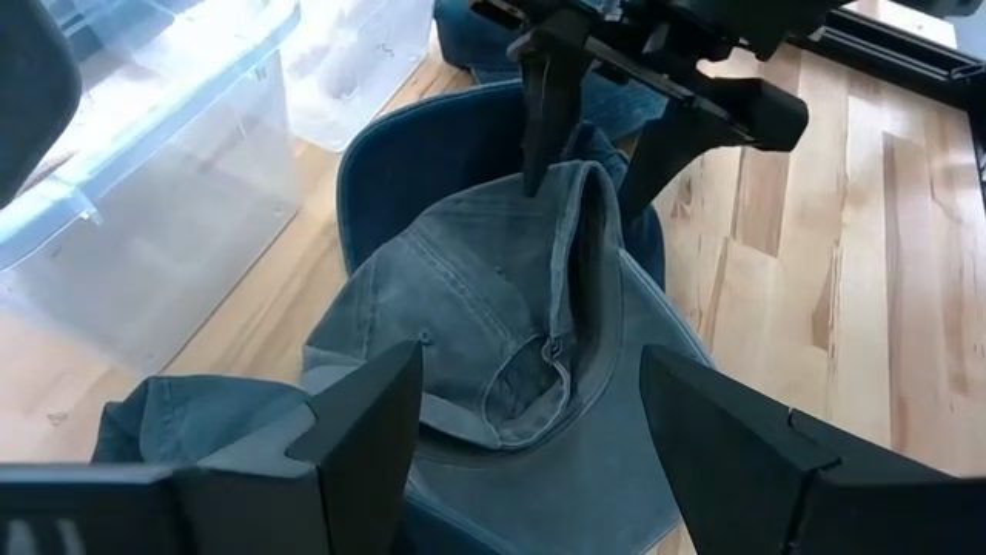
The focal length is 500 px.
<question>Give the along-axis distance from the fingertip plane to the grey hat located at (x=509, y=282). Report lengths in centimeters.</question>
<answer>Roughly 18.6 cm.</answer>
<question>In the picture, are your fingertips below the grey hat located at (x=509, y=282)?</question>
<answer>Yes.</answer>
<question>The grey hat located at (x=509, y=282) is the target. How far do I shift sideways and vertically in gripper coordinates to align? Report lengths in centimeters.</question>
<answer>Move 0.3 cm to the left and 4.8 cm down.</answer>
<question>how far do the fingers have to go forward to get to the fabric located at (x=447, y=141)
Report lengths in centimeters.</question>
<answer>22.7 cm or so.</answer>
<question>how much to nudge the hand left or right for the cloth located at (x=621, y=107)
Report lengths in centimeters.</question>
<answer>Best guess: 8.6 cm to the right.</answer>
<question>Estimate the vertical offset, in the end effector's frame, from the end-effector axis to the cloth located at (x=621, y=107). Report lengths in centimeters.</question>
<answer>The gripper's vertical error to the cloth located at (x=621, y=107), expressed in its own frame, is 5.1 cm up.</answer>
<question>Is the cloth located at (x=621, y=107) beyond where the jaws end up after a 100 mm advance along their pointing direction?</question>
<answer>Yes</answer>
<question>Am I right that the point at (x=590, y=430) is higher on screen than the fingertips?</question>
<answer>No.</answer>
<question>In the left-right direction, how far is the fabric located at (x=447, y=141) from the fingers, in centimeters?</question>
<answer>It's 4.1 cm to the left.</answer>
